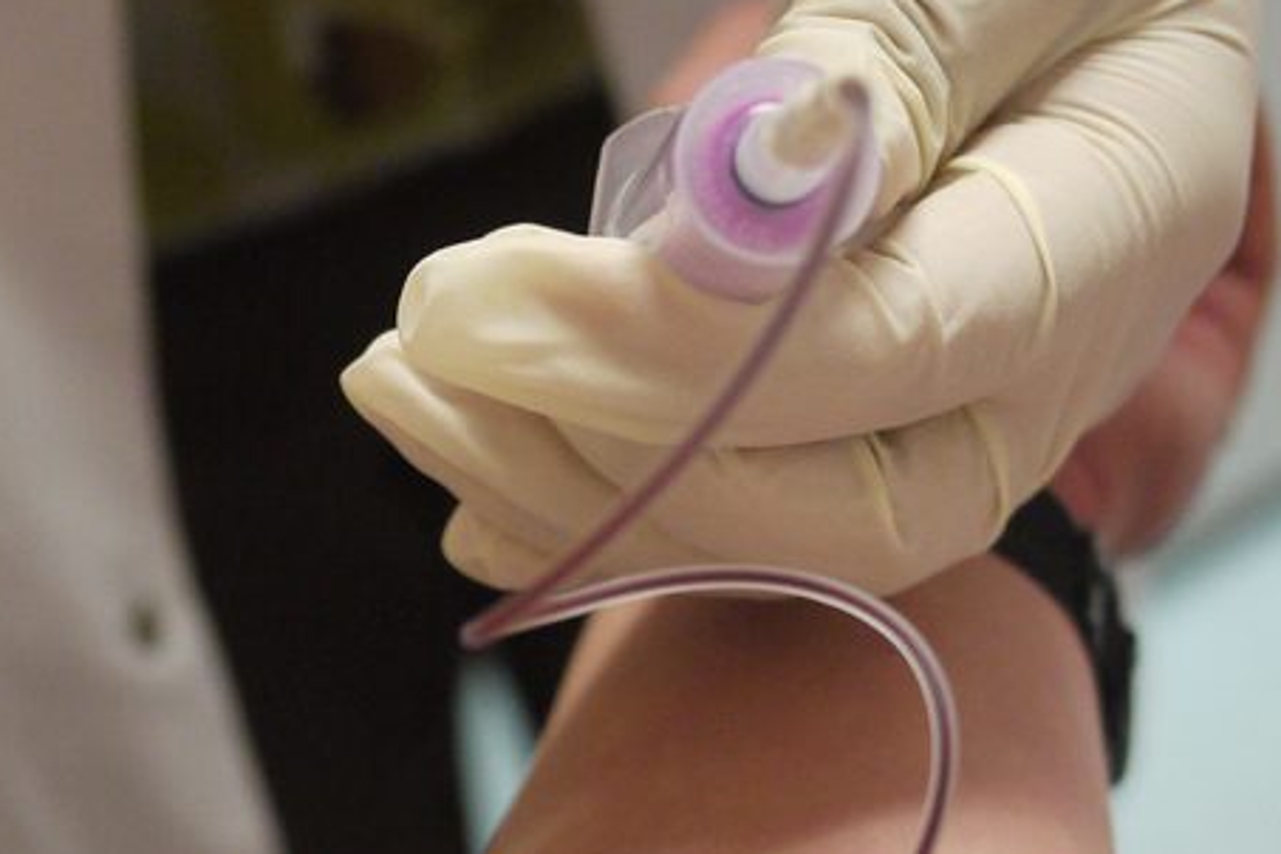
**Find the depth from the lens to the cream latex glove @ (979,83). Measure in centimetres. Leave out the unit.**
44.2

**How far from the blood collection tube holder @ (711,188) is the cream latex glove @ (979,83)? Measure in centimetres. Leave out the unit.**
7.0

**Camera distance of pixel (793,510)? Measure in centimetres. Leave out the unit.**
42.7

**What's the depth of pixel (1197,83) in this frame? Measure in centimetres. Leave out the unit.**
44.7

